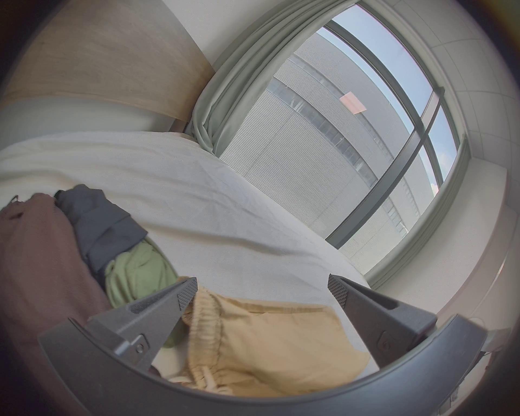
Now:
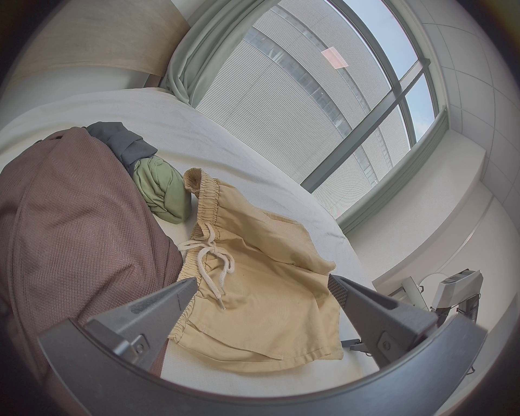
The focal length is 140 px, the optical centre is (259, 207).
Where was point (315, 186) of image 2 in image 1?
[343, 241]
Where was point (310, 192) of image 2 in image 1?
[338, 247]
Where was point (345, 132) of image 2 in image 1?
[370, 180]
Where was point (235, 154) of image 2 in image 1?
[257, 217]
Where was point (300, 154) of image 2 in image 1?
[326, 208]
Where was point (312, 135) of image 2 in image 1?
[339, 187]
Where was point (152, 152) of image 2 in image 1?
[137, 239]
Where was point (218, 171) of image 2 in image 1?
[233, 248]
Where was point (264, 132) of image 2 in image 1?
[288, 185]
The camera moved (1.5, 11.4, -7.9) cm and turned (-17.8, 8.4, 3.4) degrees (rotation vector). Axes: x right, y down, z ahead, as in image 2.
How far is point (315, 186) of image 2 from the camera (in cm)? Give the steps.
In image 1: (343, 241)
Lens distortion: too large to triangulate
Estimated depth ≈ 141.6 cm
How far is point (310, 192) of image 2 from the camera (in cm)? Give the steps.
In image 1: (338, 247)
Lens distortion: too large to triangulate
Estimated depth ≈ 145.3 cm
